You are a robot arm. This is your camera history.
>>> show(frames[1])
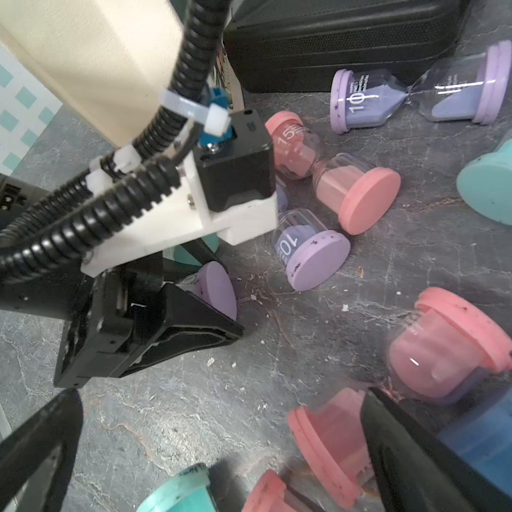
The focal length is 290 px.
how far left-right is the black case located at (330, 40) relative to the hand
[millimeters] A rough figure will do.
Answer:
82 millimeters right.
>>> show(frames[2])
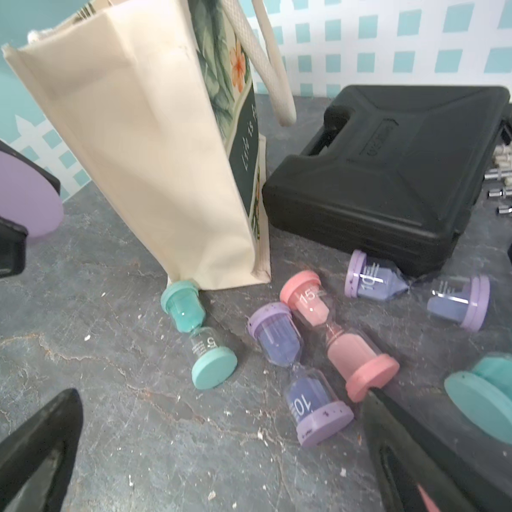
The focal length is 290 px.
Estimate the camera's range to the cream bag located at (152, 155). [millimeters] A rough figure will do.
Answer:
~242 millimeters.
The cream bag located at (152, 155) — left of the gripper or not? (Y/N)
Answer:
Y.
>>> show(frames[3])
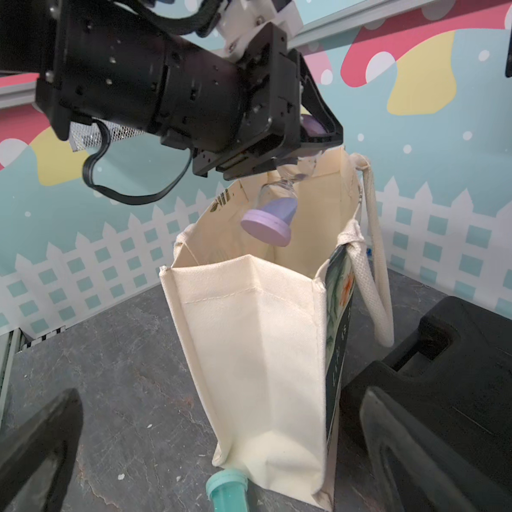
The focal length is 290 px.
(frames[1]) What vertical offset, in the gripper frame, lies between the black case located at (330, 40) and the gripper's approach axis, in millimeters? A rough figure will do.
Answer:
124 millimeters up.
